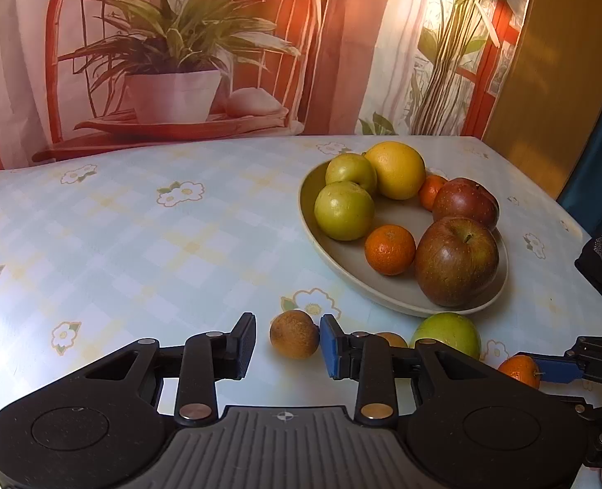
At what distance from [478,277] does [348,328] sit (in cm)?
9.2

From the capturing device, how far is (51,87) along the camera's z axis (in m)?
0.288

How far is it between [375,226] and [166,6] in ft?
1.233

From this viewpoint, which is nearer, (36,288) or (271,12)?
(36,288)

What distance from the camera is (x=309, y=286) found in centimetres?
21.1

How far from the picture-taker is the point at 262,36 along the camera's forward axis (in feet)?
1.189

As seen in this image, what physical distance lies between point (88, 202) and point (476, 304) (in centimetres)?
33.8

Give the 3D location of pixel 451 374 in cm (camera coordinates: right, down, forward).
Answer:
(4.7, 4.0, 8.1)

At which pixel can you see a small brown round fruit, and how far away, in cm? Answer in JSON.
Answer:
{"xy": [294, 335], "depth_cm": 14.7}

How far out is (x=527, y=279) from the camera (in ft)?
0.828

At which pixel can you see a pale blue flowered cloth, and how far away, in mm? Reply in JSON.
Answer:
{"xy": [127, 236], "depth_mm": 216}

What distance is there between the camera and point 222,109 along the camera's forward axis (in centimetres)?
42.0

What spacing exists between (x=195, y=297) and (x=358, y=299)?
110 mm

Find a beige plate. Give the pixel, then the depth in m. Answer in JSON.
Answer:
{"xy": [312, 232], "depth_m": 0.216}

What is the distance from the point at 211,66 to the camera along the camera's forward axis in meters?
0.368

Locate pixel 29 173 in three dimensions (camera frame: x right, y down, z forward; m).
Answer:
(-0.332, -0.089, 0.263)

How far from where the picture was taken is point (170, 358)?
89 mm

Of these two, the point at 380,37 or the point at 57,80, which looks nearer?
the point at 57,80

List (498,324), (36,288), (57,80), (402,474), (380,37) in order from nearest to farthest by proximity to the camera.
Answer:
1. (402,474)
2. (36,288)
3. (498,324)
4. (57,80)
5. (380,37)

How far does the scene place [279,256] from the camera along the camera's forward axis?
22.7 cm
